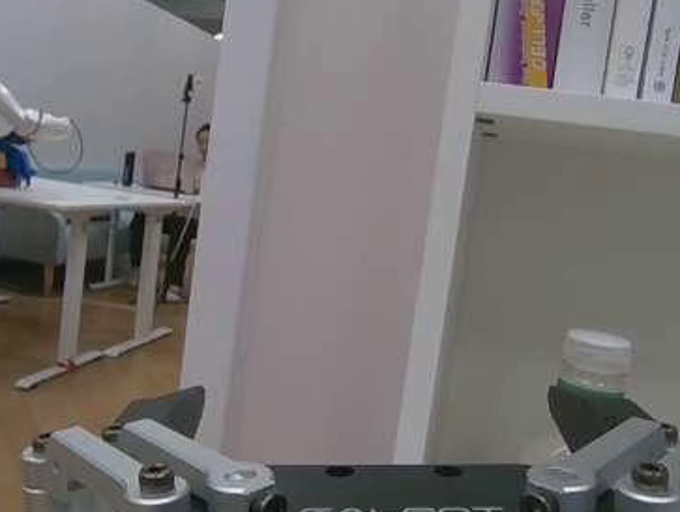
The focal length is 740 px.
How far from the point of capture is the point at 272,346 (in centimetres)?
73.3

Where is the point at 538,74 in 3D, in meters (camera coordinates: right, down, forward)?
(0.129, -0.118, 0.473)

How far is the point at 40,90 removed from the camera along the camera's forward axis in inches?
185.52

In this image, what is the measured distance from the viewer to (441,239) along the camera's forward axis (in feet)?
1.43

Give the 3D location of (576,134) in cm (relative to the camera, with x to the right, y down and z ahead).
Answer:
(15.6, -8.1, 48.4)

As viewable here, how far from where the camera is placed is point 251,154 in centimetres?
70.8

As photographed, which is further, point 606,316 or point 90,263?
point 90,263

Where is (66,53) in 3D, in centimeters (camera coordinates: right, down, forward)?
(-185.2, -137.1, 490.8)

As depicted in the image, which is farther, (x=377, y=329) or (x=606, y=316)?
(x=377, y=329)

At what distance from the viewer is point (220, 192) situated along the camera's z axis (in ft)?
2.36

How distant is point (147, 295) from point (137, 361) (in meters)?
0.35

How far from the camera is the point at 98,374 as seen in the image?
311.5 cm

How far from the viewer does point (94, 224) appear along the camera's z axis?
454.8 cm

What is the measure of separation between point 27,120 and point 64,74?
2391mm

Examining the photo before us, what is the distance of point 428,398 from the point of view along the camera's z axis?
0.45 metres

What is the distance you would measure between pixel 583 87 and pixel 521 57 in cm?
4.4

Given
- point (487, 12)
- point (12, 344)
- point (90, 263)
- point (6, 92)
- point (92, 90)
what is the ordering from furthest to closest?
point (92, 90)
point (90, 263)
point (12, 344)
point (6, 92)
point (487, 12)

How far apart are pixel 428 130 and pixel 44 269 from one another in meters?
4.32

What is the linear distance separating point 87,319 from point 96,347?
490 mm

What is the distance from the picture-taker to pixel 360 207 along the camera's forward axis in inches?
27.48

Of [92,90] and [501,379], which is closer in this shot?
[501,379]

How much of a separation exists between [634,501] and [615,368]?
0.34 meters

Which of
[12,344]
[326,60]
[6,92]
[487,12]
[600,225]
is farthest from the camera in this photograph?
[12,344]
